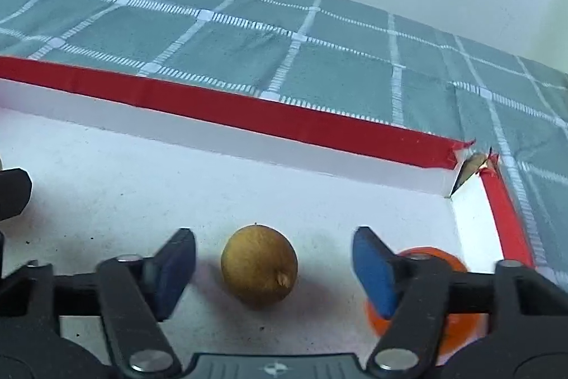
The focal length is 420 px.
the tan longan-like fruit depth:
14.8 centimeters.
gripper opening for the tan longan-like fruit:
3.1 centimeters.
